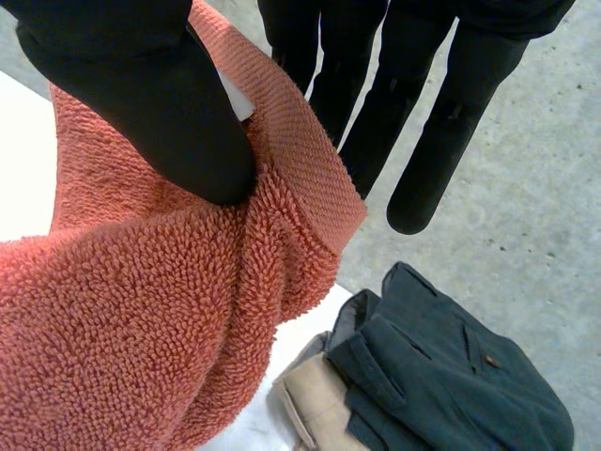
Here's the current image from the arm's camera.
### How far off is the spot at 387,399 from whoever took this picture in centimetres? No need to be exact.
Measured from the camera, the spot at 387,399 is 25 centimeters away.

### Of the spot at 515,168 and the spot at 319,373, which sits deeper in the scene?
Of the two, the spot at 515,168 and the spot at 319,373, the farther is the spot at 515,168.

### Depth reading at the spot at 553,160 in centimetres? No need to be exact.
From the viewpoint of this photo, the spot at 553,160 is 56 centimeters away.

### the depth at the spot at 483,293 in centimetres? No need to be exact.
The spot at 483,293 is at a depth of 63 centimeters.

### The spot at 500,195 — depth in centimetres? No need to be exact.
Looking through the camera, the spot at 500,195 is about 59 centimeters away.

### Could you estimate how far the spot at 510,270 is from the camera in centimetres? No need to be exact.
The range from the camera to the spot at 510,270 is 61 centimeters.

